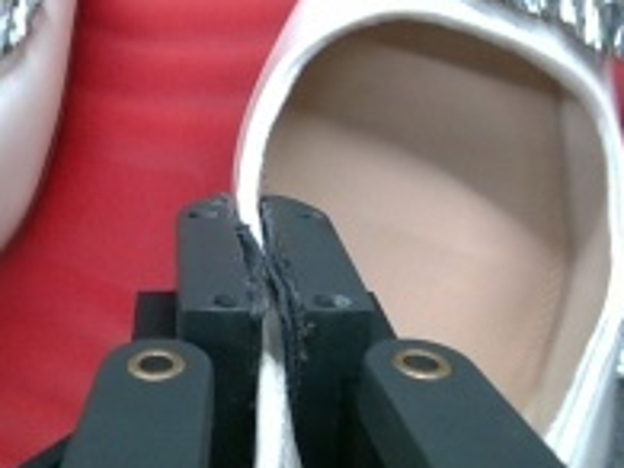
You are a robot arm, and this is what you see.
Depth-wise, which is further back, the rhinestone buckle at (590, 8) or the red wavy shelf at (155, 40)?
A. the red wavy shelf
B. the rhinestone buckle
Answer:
A. the red wavy shelf
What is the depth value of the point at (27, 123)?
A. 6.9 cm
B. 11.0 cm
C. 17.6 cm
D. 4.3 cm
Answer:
C. 17.6 cm
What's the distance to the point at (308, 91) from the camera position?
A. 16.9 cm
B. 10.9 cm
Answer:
A. 16.9 cm
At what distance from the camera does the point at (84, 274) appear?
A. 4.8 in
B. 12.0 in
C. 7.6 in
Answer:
C. 7.6 in
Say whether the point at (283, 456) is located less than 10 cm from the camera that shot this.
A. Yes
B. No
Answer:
A. Yes
